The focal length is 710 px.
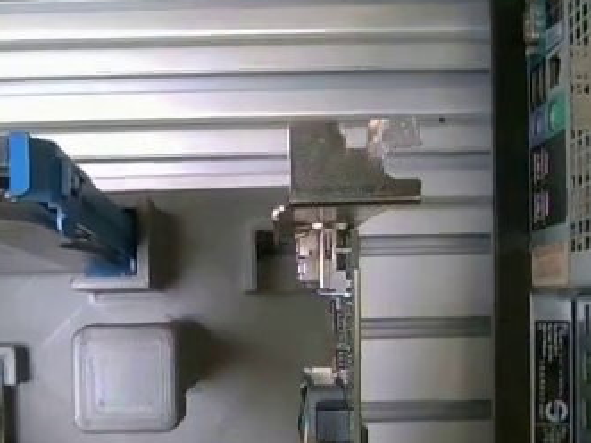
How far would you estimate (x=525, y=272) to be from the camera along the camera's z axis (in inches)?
12.55

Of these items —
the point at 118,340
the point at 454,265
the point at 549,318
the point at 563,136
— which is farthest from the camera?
the point at 454,265

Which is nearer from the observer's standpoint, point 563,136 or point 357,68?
point 563,136

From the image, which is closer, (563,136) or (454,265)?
(563,136)

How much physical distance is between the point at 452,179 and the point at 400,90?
5.0 centimetres

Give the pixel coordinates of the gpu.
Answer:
(331, 338)

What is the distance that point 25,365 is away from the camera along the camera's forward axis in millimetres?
315

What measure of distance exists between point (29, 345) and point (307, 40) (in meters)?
0.196

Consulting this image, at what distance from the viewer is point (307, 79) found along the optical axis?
349 mm

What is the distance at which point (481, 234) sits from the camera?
1.121ft

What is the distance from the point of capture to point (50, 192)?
0.177m

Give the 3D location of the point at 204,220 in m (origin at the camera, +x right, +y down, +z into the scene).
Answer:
(-0.043, 0.000, 0.331)

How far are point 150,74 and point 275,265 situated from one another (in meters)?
0.114

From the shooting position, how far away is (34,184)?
0.556 ft

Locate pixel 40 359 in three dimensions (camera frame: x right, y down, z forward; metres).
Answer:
(-0.119, 0.064, 0.316)

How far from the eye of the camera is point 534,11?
322 mm

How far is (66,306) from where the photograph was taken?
321mm

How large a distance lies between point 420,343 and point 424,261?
3.9 centimetres
